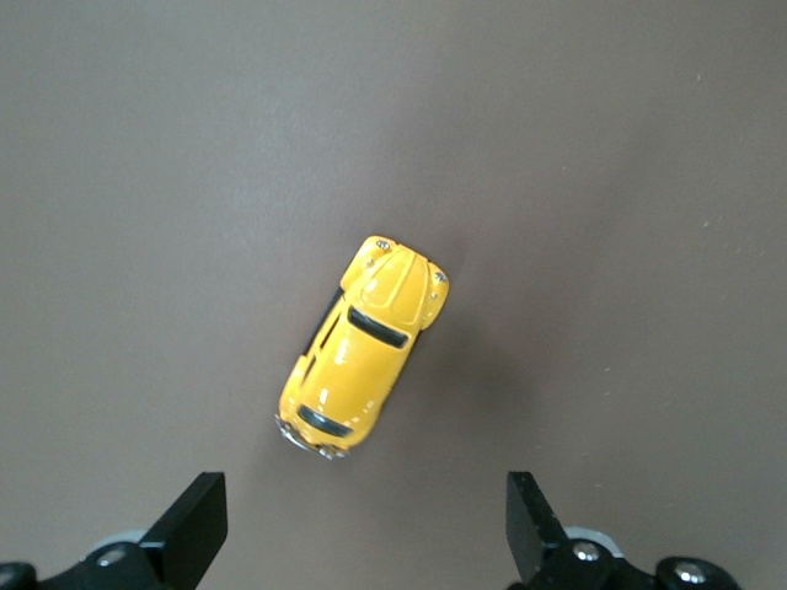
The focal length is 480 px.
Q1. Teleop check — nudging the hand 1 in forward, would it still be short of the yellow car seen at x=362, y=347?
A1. Yes.

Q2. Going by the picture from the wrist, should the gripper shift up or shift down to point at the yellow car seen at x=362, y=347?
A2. Up.

